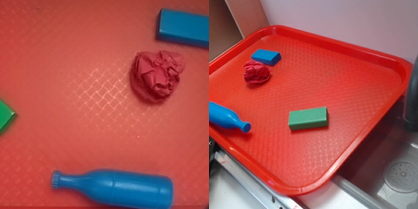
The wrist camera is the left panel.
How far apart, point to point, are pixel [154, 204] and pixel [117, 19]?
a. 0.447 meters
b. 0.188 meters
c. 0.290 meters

b

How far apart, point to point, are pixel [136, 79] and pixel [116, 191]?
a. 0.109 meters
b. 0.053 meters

a

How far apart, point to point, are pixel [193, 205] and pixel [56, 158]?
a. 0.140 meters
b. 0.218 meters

a

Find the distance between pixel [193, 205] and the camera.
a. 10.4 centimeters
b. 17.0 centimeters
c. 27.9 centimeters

c

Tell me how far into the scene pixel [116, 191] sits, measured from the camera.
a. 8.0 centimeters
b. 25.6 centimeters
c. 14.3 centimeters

b

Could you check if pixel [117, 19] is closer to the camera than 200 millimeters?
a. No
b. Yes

a

